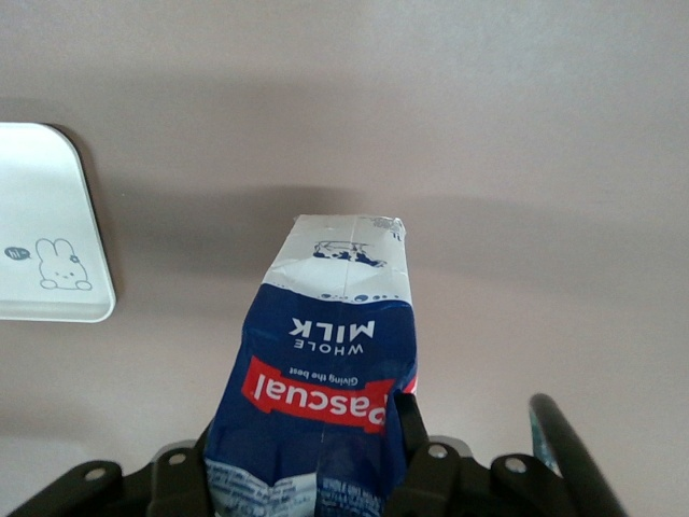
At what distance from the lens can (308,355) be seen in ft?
0.48

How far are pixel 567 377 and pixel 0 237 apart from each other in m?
0.65

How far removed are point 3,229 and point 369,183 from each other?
38.8cm

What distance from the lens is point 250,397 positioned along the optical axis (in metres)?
0.13

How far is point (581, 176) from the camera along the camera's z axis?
38.6 centimetres

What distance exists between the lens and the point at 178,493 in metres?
0.09

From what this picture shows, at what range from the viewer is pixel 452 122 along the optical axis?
37.2cm

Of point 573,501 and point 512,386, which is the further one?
point 512,386

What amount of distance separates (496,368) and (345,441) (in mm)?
417

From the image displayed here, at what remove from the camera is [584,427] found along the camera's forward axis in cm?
52.3

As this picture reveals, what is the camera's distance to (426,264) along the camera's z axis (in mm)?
434

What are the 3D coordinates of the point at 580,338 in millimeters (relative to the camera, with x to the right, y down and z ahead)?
(262, 88, 465)

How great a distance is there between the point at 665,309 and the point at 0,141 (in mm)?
693

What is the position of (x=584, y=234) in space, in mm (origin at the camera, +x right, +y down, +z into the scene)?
(235, -26, 411)

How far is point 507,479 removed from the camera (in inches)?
3.94

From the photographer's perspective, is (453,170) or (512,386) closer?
(453,170)

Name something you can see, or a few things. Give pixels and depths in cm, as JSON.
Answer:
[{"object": "milk", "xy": [324, 367], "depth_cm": 14.1}]

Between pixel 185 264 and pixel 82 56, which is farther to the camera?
pixel 185 264
